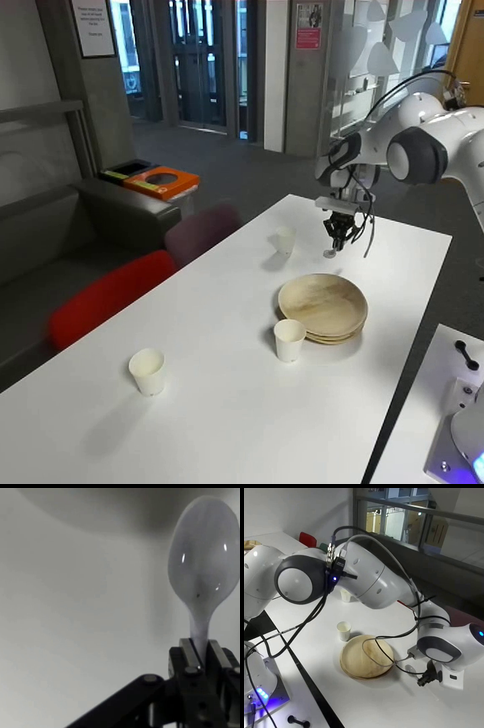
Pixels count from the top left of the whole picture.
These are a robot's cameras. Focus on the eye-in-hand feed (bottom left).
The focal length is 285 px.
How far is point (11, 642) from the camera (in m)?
0.251
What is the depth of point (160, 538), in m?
0.229
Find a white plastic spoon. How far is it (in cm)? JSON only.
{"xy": [206, 553], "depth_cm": 15.5}
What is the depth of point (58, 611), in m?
0.244
